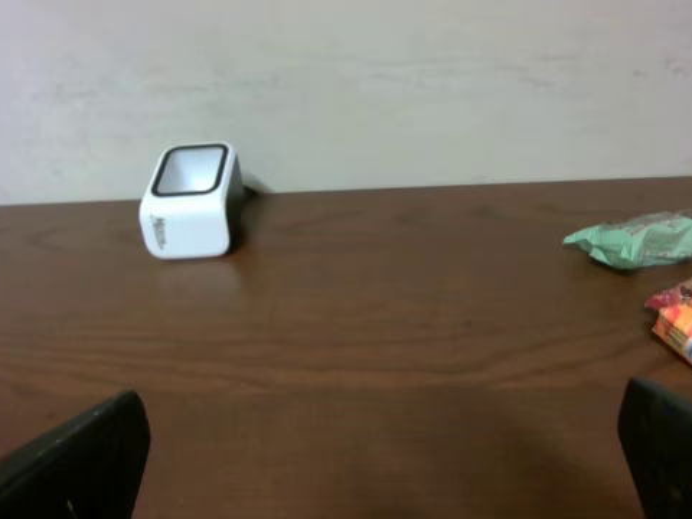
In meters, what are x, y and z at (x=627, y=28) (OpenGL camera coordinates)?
(0.309, 0.254, -0.489)

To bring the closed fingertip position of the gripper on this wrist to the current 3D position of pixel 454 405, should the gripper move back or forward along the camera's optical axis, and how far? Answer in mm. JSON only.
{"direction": "forward", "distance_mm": 208}

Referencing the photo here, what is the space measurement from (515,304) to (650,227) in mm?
138

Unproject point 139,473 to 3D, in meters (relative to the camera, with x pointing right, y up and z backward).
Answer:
(-0.040, -0.042, -0.094)

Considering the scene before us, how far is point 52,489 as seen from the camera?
0.230 ft

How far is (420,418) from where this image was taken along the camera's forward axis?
0.296 metres

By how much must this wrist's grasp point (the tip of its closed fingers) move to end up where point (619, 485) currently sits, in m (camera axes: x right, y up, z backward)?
(0.143, -0.088, -0.149)

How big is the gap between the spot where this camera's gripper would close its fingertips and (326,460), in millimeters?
203

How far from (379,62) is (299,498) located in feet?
1.496

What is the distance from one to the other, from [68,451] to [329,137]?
0.545m

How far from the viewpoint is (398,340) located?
361 millimetres

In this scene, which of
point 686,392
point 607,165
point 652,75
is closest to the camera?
point 686,392

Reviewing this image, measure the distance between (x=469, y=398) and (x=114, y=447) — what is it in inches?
10.19

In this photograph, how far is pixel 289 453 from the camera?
285mm

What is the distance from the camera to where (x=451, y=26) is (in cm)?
50.7

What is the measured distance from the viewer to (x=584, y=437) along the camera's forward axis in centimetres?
27.1

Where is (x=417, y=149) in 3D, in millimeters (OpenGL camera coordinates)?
(91, 139, -584)

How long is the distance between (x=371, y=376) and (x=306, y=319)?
8.8cm

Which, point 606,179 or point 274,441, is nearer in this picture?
point 274,441

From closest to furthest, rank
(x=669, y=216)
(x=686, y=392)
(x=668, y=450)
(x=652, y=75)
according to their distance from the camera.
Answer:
(x=668, y=450) → (x=686, y=392) → (x=669, y=216) → (x=652, y=75)

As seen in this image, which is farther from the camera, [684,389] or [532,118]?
[532,118]

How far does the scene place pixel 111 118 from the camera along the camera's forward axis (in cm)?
60.1

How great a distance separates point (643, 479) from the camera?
0.280 ft

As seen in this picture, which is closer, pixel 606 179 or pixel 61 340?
pixel 61 340

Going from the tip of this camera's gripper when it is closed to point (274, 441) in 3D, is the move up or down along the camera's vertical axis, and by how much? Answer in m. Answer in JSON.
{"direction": "down", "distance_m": 0.079}

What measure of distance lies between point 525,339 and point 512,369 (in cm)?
3.5

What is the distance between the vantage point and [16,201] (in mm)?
678
